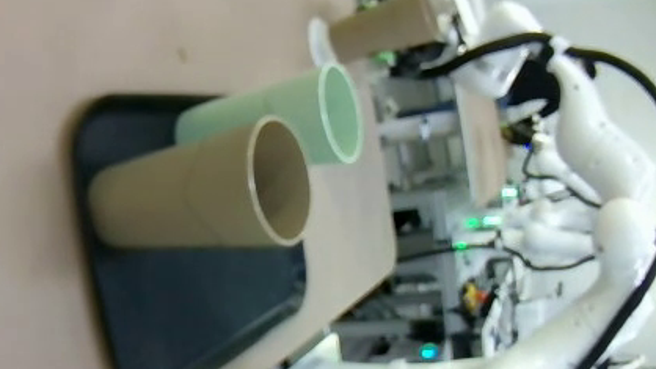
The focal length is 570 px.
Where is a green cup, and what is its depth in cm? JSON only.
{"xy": [316, 101], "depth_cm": 44.7}
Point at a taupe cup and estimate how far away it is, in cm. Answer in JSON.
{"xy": [236, 187], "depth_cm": 34.8}
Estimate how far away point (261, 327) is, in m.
0.620
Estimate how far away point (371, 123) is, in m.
1.032
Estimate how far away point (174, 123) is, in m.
0.536
